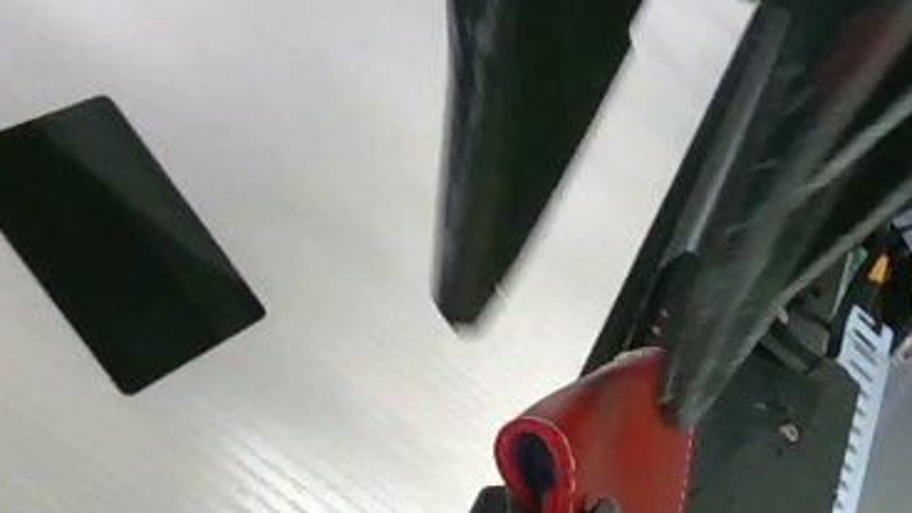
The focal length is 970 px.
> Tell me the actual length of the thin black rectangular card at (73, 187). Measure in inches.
3.3 in
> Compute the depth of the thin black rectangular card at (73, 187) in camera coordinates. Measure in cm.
28.6 cm
